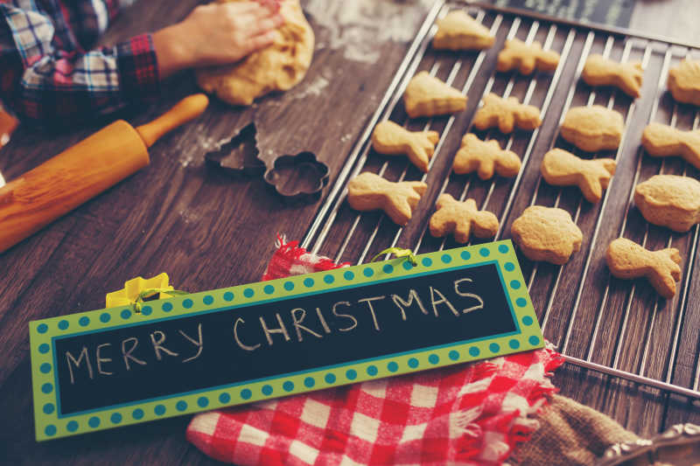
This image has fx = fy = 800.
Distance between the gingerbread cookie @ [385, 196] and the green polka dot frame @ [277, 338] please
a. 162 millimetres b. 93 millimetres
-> a
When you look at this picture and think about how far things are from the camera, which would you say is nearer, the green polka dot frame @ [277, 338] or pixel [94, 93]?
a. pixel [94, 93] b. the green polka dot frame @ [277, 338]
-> b
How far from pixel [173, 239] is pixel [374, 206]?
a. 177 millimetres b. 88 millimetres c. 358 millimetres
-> a
